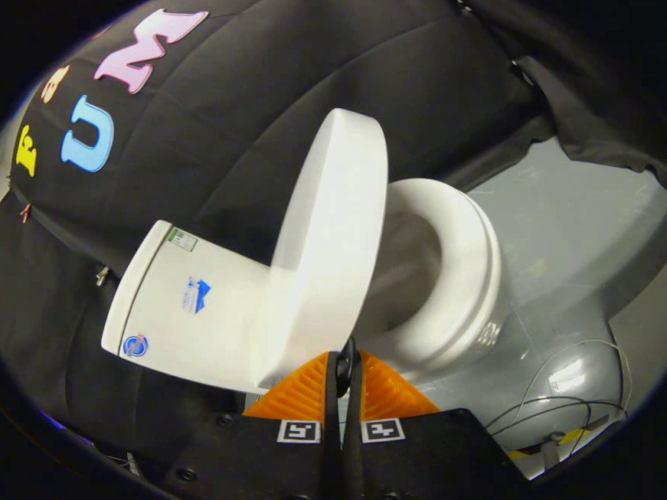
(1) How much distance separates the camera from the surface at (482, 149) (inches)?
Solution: About 28.6 inches
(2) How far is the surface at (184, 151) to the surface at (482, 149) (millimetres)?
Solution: About 1058 millimetres
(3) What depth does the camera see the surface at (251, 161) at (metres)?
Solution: About 0.717 metres
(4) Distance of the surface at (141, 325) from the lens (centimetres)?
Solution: About 32.4 centimetres
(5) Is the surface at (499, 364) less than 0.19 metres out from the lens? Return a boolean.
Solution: False
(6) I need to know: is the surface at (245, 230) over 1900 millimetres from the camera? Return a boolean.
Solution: False
